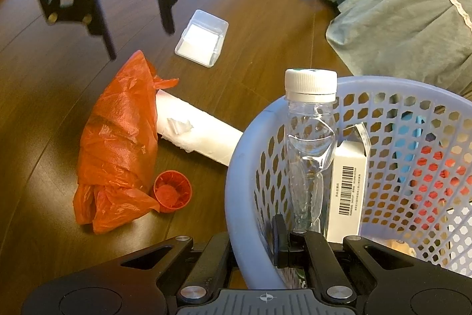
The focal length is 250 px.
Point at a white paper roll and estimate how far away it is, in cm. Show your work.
Location: (191, 129)
Endpoints: (182, 148), (202, 110)
Size in pixels = sqrt((202 - 182)^2 + (148 - 110)^2) = 43 px
True size: about 4.4 cm
Depth = focal length * true size / size in pixels = 250 * 4.4 / 43 = 25.6 cm
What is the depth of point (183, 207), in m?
0.227
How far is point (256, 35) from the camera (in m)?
0.415
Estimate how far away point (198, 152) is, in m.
0.263
